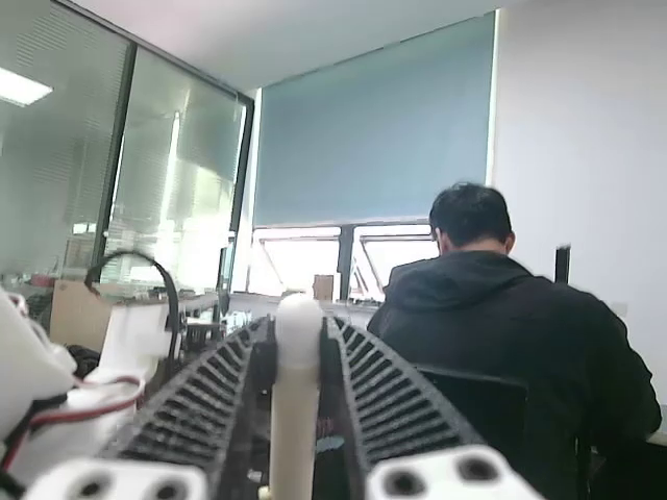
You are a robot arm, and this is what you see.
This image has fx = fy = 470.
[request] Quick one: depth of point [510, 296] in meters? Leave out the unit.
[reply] 0.82
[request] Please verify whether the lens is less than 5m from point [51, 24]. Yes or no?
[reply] yes
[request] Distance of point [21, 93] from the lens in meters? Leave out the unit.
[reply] 2.51
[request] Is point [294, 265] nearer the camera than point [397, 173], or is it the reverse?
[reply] point [397, 173]
